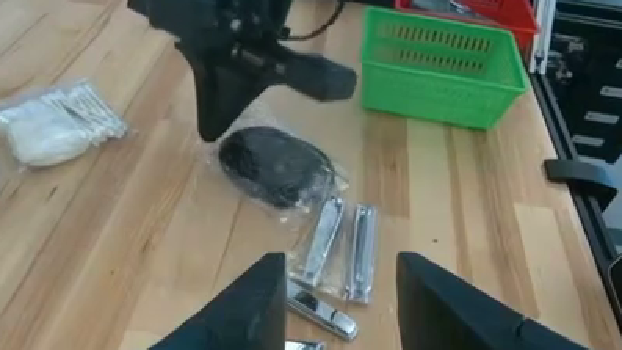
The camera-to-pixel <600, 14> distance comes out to 67.5 cm.
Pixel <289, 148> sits 44.2 cm from the camera.
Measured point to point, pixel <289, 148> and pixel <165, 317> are 18.5 cm apart.
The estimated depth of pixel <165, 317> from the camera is 31.3 cm.
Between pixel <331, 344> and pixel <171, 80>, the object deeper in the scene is pixel <171, 80>.
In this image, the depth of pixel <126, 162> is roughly 40.9 cm.
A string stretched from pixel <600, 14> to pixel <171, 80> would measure 56.0 cm.
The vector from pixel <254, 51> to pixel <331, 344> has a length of 19.9 cm.
